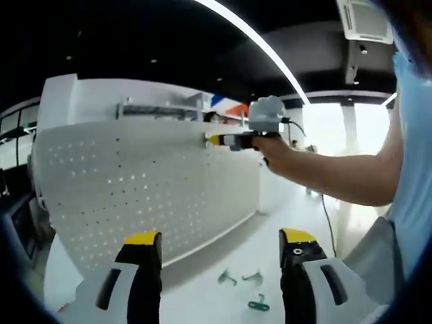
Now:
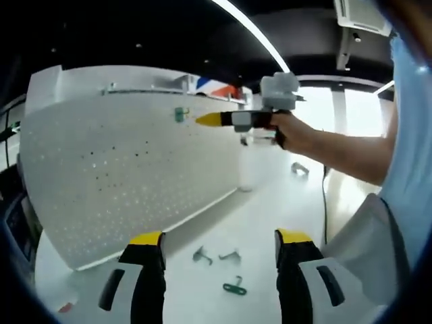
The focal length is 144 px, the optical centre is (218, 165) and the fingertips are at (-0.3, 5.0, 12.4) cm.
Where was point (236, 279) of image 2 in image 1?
[259, 297]
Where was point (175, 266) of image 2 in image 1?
[201, 286]
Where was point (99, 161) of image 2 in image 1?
[115, 178]
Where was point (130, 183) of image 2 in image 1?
[147, 201]
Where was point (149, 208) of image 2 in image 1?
[165, 227]
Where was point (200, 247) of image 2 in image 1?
[225, 269]
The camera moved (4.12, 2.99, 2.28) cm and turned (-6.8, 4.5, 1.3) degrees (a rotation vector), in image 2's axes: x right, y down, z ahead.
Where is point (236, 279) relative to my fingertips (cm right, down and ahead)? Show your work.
Same point in image 1: (259, 297)
Lens distortion: too large to triangulate
Depth ≈ 21.2 cm
Right of the camera ≈ 3.5 cm
Down from the camera ≈ 22.0 cm
From the fingertips = (right, down, depth) − fingertips = (3.5, 22.0, 21.2) − (-0.3, 5.0, 12.4) = (3.8, 17.0, 8.8) cm
Between the fingers? no
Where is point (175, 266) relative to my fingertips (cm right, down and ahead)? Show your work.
Same point in image 1: (201, 286)
Lens distortion: too large to triangulate
Depth ≈ 24.4 cm
Right of the camera ≈ -9.4 cm
Down from the camera ≈ 22.0 cm
From the fingertips = (right, down, depth) − fingertips = (-9.4, 22.0, 24.4) − (-0.3, 5.0, 12.4) = (-9.1, 17.0, 12.0) cm
Between the fingers? no
